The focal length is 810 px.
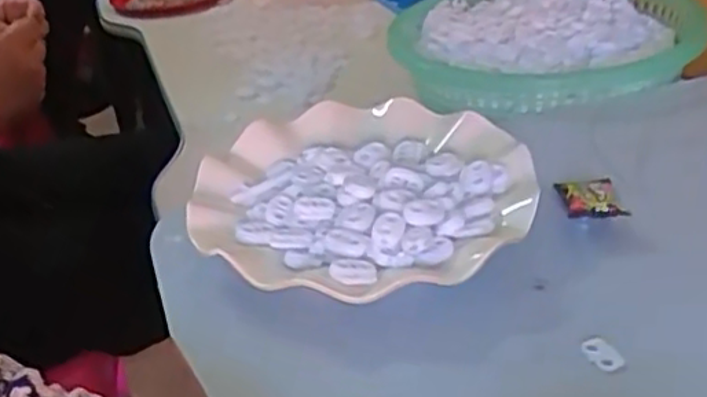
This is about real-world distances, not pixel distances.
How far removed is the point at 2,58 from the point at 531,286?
2.087 ft

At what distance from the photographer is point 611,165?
497mm

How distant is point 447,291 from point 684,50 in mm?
315

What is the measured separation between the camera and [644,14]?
673 millimetres

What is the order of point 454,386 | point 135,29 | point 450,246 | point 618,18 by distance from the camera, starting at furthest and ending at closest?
point 135,29
point 618,18
point 450,246
point 454,386

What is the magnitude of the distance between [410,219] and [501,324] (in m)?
0.070

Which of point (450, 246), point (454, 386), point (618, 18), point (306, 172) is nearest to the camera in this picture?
point (454, 386)

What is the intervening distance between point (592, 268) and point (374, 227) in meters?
0.111

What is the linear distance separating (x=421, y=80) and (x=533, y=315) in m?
0.290

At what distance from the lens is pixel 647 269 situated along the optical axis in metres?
0.399

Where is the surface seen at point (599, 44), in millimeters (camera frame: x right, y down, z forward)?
(189, -119, 627)

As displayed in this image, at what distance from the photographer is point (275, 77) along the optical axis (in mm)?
864

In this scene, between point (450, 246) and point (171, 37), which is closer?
point (450, 246)

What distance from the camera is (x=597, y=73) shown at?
0.545 metres

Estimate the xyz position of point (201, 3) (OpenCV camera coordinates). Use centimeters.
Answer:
(-23.1, -29.6, 122.0)

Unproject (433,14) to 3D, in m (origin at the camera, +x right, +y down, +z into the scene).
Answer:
(0.072, -0.166, 0.731)

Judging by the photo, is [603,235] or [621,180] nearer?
[603,235]

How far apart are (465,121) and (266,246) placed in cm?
15.5

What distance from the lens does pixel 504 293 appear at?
14.77 inches

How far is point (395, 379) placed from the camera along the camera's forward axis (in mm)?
357

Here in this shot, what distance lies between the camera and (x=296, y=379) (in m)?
0.362

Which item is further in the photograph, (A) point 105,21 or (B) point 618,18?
(A) point 105,21

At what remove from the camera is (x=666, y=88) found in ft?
1.859
